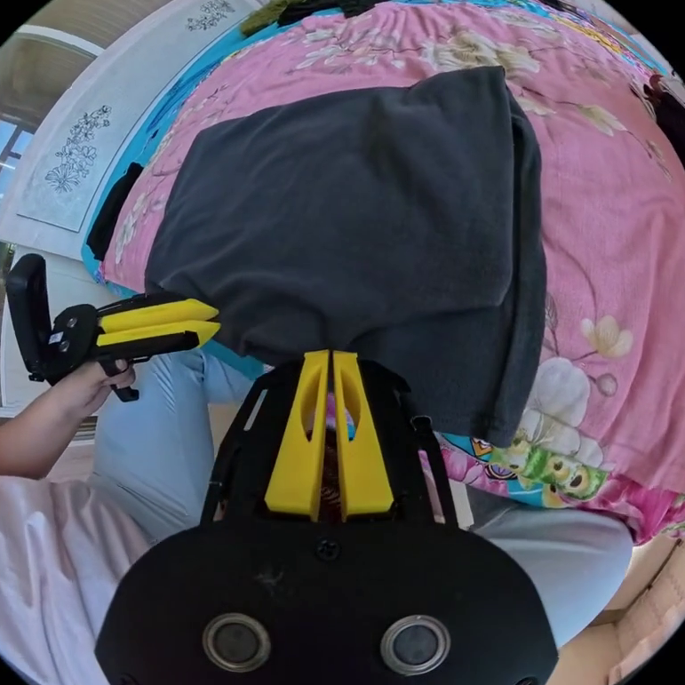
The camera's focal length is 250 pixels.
[INFO] the point at (465, 248) distance from lens: 5 inches
[INFO] depth at the point at (297, 349): 8 inches
[INFO] the point at (447, 313) depth value: 6 inches
